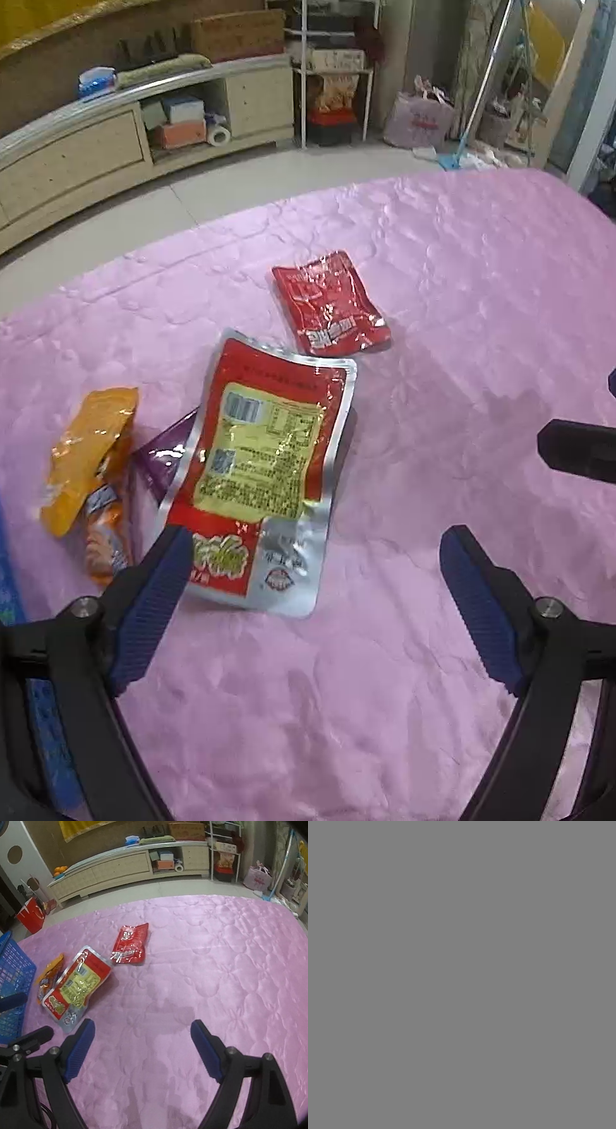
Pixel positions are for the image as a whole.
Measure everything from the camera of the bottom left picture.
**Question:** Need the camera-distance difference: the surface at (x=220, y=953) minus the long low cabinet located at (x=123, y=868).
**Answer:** about -87.9 cm

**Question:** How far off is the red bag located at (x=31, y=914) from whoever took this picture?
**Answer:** about 108.3 cm

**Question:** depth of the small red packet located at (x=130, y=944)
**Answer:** about 26.9 cm

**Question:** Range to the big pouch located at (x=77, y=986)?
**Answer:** about 23.1 cm

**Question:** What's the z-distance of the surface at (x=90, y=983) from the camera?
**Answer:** about 23.2 cm

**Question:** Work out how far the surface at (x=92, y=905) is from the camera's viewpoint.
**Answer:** about 122.0 cm

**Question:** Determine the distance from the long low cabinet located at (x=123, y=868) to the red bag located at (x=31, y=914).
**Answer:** about 112.5 cm

